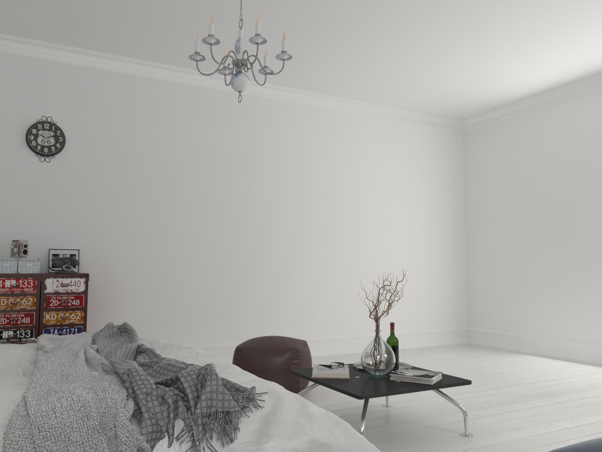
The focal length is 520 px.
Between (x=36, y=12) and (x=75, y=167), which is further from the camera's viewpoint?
(x=75, y=167)

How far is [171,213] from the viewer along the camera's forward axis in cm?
525

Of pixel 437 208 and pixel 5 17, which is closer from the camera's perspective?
pixel 5 17

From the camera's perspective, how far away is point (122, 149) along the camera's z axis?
507 centimetres

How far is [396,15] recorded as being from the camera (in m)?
4.22

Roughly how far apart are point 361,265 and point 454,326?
66.3 inches

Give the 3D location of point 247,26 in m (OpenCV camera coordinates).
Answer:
(-0.45, -1.69, 4.42)

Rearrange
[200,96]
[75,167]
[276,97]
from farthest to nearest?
1. [276,97]
2. [200,96]
3. [75,167]

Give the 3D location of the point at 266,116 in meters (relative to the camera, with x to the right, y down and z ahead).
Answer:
(-0.39, -1.23, 5.84)

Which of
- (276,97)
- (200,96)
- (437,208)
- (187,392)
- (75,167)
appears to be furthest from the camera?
(437,208)

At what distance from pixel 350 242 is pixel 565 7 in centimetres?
323

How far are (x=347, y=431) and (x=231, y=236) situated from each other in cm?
384

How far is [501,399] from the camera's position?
392cm

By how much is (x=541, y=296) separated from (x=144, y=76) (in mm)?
5002

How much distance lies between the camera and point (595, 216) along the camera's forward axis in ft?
18.1

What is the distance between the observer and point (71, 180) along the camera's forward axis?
4.84 meters

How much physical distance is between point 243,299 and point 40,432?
4098mm

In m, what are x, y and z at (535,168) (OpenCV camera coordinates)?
(2.79, -0.69, 6.20)

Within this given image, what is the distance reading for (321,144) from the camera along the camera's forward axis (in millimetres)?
6155

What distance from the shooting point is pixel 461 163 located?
7214 mm

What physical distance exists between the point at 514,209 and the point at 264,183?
123 inches

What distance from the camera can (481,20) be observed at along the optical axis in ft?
14.1

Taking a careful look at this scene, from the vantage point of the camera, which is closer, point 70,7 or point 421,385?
point 421,385
